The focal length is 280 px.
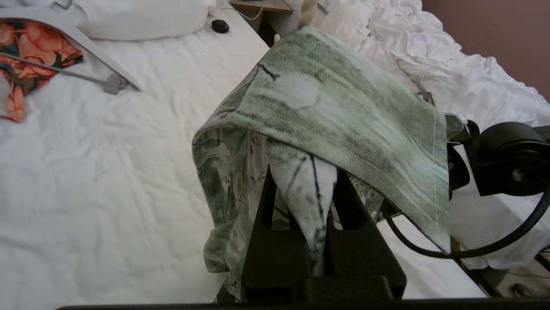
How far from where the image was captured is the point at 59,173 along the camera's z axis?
0.488 metres

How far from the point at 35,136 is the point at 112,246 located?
0.962 ft

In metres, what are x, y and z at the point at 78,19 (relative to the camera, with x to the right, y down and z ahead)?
(-0.502, -0.354, 0.697)

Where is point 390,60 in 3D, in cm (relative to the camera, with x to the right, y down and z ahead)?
(52.3, -44.3, 124.7)

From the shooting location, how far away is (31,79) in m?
0.617

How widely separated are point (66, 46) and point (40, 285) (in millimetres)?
625

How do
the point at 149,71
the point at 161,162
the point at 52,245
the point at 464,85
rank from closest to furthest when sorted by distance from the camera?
the point at 52,245
the point at 161,162
the point at 149,71
the point at 464,85

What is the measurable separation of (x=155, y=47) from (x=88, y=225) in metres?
0.592

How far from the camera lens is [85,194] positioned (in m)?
0.474

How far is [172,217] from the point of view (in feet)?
1.609

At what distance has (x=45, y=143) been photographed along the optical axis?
52.4cm

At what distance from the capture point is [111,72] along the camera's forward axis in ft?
2.342

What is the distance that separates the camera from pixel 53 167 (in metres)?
0.493

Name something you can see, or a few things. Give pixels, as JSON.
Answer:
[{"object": "reddish-brown wall", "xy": [494, 38]}]

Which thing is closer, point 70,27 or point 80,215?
point 80,215

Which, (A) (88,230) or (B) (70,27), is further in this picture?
(B) (70,27)

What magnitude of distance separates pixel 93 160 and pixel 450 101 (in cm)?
125.7

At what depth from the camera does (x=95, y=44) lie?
2.326ft
